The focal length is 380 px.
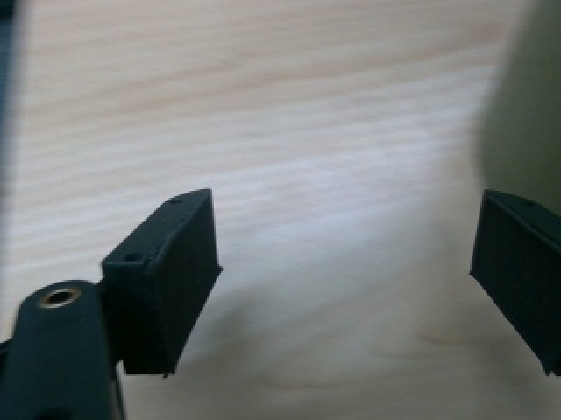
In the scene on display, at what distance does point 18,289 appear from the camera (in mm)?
121

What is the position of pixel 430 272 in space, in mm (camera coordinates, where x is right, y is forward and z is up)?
(50, 122, -21)

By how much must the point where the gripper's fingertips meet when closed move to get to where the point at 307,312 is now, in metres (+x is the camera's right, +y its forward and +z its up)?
(-0.012, 0.005, -0.024)

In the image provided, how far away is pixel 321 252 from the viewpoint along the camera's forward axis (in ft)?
0.413

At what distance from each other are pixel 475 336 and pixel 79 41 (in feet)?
0.651

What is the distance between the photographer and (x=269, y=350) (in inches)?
4.39

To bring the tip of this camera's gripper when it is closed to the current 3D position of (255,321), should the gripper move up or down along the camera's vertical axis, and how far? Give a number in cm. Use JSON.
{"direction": "down", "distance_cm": 2.6}

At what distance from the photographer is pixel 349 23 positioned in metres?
0.187

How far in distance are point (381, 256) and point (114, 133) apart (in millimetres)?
108

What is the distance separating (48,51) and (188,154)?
0.286 feet

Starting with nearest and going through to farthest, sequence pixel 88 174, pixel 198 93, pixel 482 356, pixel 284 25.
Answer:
pixel 482 356 → pixel 88 174 → pixel 198 93 → pixel 284 25

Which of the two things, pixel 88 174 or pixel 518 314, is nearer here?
pixel 518 314

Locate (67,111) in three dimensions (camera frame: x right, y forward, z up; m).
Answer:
(-0.082, 0.154, 0.038)

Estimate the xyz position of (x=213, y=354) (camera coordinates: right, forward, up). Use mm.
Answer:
(-19, 111, -42)

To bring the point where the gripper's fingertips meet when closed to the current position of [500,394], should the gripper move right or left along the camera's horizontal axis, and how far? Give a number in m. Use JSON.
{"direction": "right", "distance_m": 0.043}

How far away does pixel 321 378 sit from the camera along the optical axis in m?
0.107

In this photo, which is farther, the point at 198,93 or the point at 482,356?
the point at 198,93

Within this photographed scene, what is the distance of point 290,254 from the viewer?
12.6 cm

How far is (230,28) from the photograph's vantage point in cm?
18.2

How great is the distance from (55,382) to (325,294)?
3.18 inches

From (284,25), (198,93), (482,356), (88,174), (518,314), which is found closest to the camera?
(518,314)

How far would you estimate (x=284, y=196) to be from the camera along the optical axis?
0.136 metres

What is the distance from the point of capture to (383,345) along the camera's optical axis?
111 mm

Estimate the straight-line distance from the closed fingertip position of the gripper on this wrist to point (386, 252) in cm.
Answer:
2.2

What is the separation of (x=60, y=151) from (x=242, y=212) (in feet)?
0.231

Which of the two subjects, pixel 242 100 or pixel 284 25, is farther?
pixel 284 25

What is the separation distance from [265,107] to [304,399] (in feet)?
0.355
